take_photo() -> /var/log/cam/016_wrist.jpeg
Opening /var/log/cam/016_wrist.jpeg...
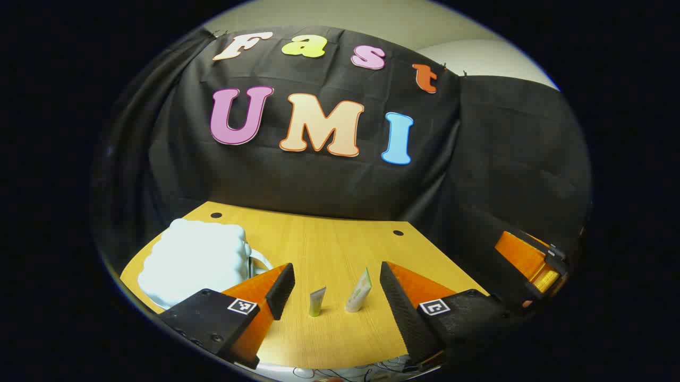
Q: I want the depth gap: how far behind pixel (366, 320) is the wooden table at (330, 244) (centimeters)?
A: Close to 32.8 centimeters.
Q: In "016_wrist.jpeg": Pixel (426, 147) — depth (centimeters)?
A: Estimated at 79.4 centimeters.
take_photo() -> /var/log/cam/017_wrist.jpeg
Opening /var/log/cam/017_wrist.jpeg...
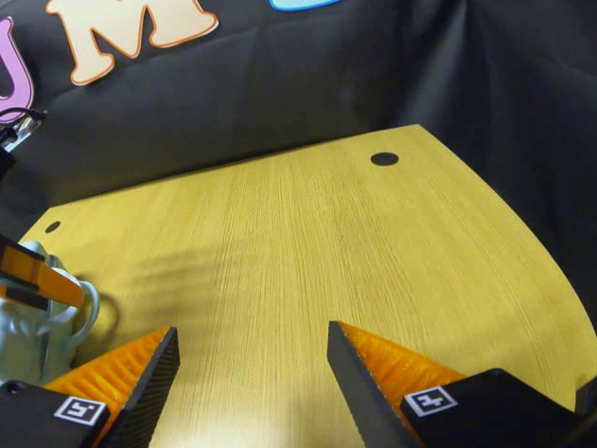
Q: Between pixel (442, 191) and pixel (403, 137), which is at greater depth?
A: Farther: pixel (403, 137)
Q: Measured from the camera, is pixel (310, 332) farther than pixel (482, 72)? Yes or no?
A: no
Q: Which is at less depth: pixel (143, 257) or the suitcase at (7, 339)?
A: Going with the suitcase at (7, 339).
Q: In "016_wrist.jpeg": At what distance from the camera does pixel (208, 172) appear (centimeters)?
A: 65.7 centimeters.
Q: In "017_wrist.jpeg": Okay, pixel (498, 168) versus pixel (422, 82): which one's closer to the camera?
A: Going with pixel (422, 82).
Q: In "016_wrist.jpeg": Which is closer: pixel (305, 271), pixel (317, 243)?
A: Pixel (305, 271) is closest.
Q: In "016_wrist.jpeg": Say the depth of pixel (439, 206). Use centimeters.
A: Looks like 85.0 centimeters.
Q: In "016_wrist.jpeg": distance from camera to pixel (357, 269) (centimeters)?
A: 52.5 centimeters from the camera.
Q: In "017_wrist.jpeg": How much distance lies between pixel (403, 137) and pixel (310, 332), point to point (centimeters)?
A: Roughly 52.5 centimeters.
